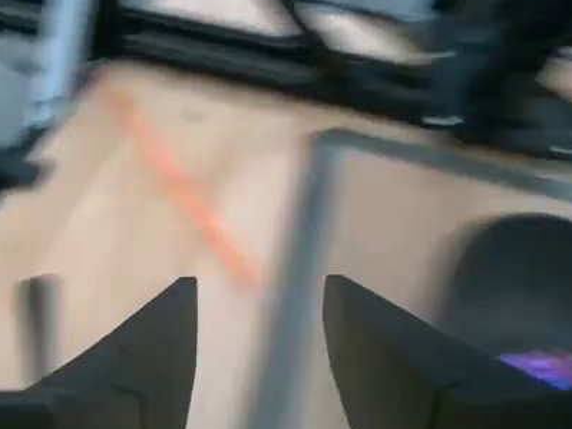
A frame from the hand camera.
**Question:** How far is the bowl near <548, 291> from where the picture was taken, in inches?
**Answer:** 11.6 in

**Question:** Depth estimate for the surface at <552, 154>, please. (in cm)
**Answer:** 41.4 cm

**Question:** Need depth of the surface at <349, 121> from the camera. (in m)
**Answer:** 0.430 m

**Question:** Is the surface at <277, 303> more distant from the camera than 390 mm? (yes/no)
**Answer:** No

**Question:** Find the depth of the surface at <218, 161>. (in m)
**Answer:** 0.367 m

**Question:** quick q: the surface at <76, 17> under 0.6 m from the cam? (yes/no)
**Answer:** Yes

